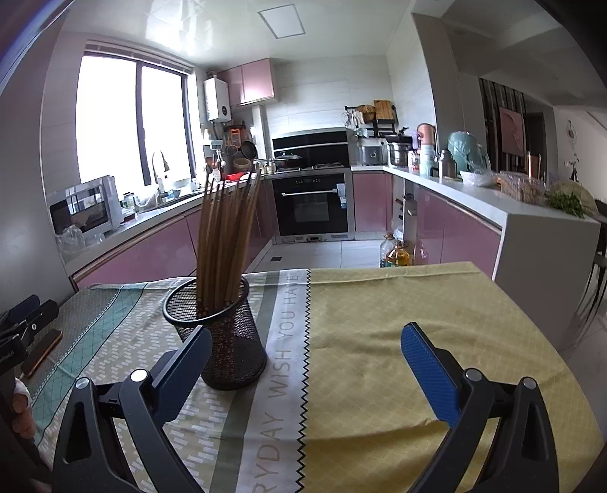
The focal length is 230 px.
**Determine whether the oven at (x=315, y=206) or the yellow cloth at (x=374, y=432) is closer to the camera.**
yellow cloth

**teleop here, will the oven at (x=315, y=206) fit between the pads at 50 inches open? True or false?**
true

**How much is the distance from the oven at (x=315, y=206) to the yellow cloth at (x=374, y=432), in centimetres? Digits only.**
234.2

